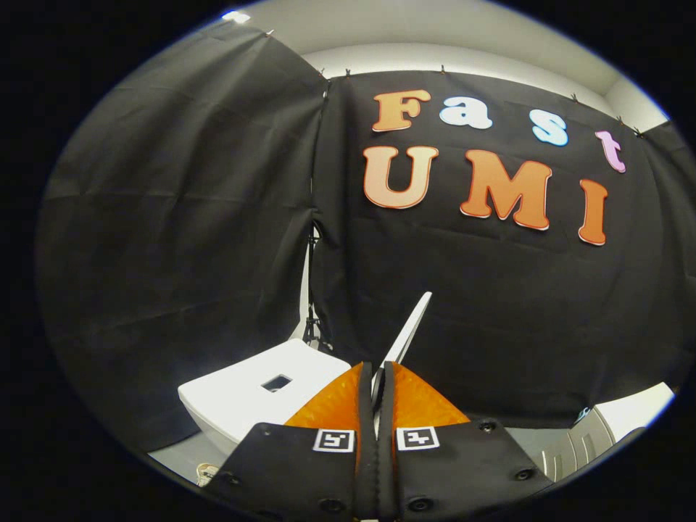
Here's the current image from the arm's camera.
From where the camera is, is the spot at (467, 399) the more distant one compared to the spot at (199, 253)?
yes
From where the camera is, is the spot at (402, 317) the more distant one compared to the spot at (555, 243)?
yes
